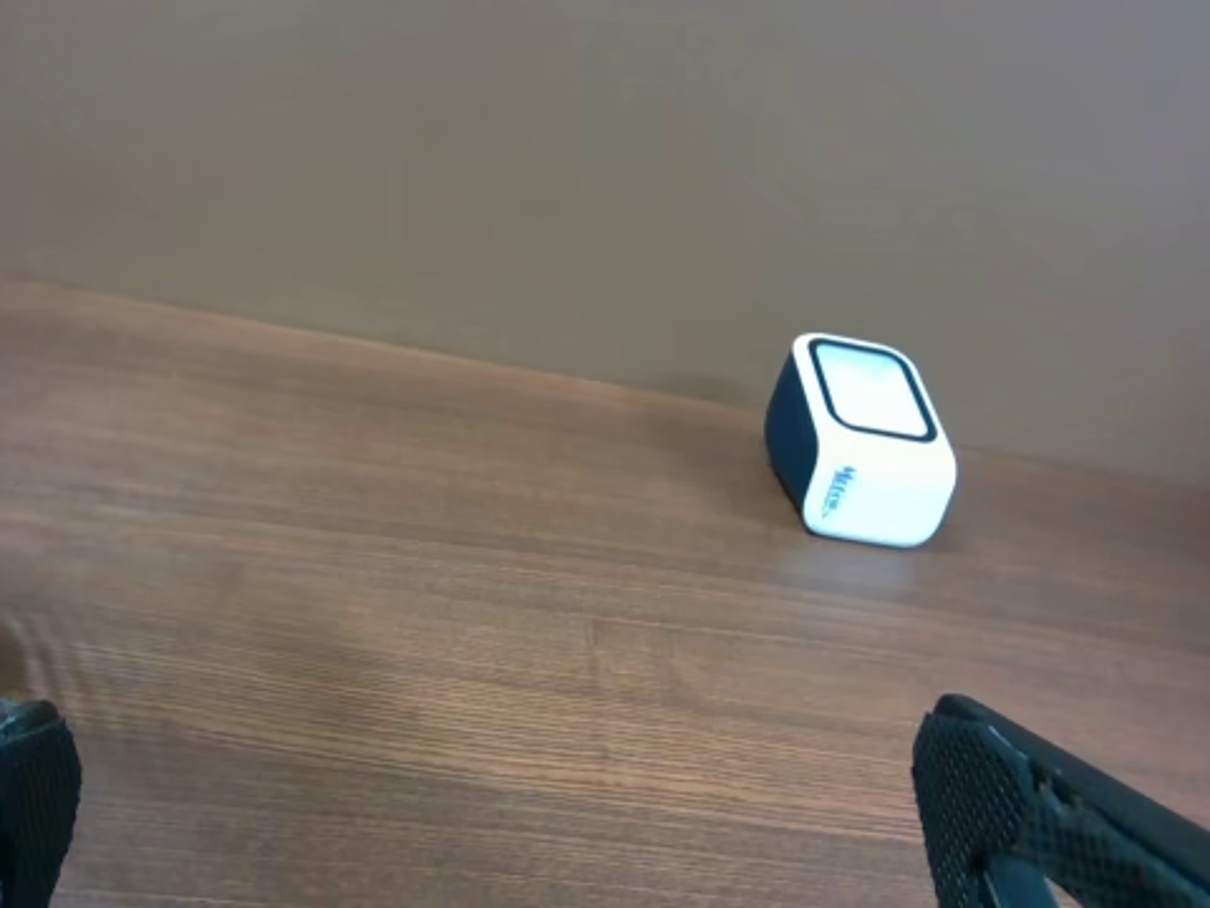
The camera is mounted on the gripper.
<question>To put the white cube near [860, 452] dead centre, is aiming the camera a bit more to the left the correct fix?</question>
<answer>no</answer>
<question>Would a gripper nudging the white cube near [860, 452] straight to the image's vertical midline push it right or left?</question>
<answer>left</answer>
